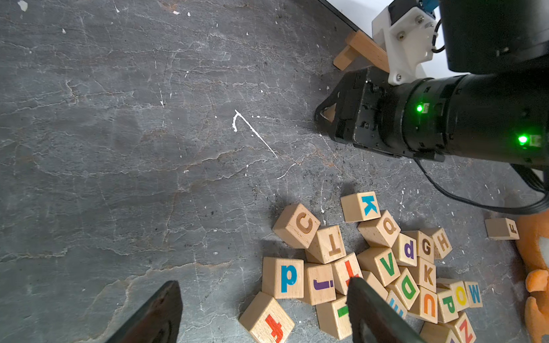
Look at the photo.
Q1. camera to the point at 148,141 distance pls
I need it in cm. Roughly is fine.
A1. In camera coordinates, the point at 148,141 has a depth of 20 cm.

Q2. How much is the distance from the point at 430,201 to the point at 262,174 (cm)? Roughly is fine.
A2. The estimated distance from the point at 262,174 to the point at 430,201 is 30 cm.

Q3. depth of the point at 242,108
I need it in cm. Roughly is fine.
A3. The image puts the point at 242,108 at a depth of 26 cm.

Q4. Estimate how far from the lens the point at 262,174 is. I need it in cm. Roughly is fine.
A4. From the lens, the point at 262,174 is about 25 cm away.

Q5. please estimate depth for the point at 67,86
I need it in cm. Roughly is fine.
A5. Measured from the camera, the point at 67,86 is 18 cm away.

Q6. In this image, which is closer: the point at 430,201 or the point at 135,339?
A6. Of the point at 430,201 and the point at 135,339, the one in front from the camera's view is the point at 135,339.

